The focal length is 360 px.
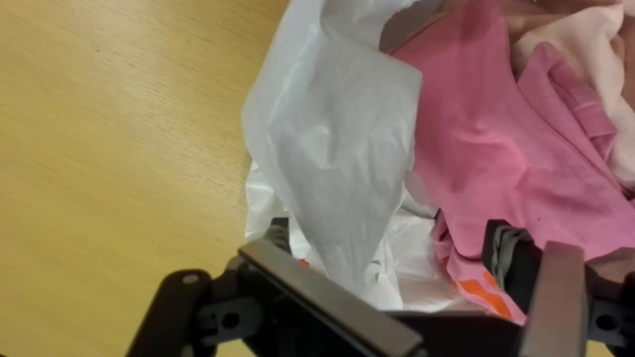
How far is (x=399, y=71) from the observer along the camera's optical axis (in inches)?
5.75

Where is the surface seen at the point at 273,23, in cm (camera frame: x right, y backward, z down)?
(-3.6, -28.2, -12.2)

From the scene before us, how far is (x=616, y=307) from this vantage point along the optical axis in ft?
0.361

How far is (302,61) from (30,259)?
20.99 inches

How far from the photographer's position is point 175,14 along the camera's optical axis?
0.963 ft

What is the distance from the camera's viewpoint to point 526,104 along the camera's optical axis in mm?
160

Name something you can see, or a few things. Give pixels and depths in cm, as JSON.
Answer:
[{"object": "peach cloth", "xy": [486, 139], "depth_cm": 18.7}, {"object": "crumpled white bag", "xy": [337, 124], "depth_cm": 14.5}]

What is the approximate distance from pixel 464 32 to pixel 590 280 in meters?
0.128

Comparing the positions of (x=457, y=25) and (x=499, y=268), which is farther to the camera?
(x=457, y=25)

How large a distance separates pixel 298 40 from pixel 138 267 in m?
0.416

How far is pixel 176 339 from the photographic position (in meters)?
0.078

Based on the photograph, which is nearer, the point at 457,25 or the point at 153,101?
the point at 457,25

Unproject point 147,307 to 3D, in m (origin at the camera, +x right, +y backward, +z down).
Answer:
(-0.229, -0.487, 0.169)

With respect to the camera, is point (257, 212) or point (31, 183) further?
point (31, 183)

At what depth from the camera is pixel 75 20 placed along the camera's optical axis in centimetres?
31.3

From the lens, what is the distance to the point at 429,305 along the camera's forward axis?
0.259 m

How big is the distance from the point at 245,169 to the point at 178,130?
0.073 meters

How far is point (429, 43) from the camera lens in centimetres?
19.2
